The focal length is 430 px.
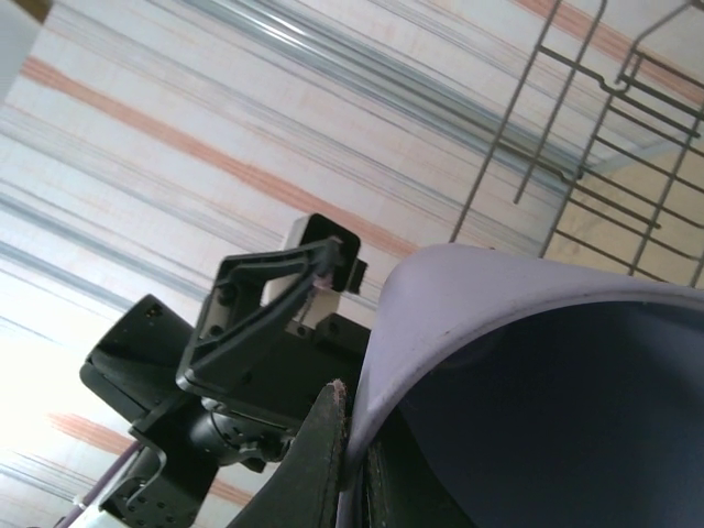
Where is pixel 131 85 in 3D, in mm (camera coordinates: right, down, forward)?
(-375, -303, 740)

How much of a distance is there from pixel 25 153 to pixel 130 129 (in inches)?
7.00

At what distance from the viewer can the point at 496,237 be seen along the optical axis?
2.559 ft

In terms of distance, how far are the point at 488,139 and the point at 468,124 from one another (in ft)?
0.148

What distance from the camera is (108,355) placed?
10.55 inches

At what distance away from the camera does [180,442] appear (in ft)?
0.954

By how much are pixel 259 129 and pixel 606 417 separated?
0.726 meters

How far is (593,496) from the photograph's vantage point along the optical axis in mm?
119

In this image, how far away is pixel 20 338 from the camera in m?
0.734

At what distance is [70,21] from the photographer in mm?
730

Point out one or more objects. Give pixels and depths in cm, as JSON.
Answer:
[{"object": "lavender cup", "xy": [528, 364], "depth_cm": 15.5}]

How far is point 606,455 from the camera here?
0.123 meters

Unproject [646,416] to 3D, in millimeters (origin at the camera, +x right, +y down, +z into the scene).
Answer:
(82, 43, 118)

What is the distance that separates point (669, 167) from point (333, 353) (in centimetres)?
51.3

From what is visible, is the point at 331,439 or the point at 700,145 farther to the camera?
the point at 700,145

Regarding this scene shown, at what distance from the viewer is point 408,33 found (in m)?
0.628

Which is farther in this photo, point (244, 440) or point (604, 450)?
point (244, 440)

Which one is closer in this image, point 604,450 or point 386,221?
point 604,450
